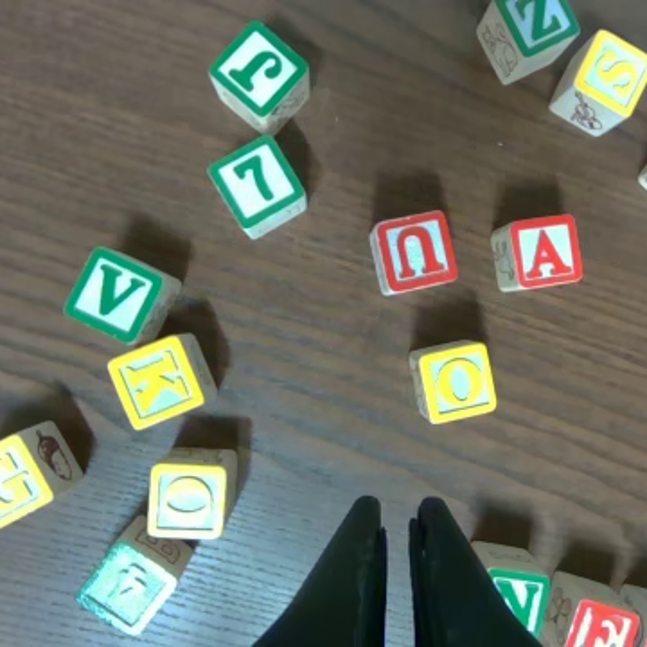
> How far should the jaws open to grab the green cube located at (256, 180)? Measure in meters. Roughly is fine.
0.03 meters
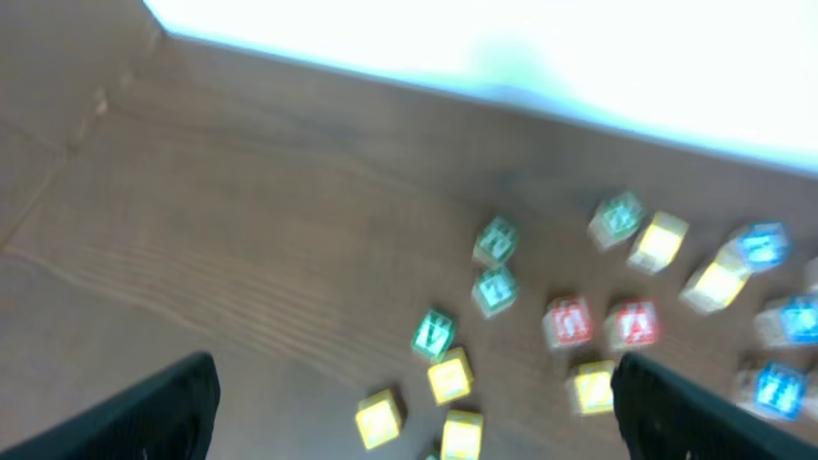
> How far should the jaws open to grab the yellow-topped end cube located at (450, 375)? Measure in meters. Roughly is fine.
0.04 meters
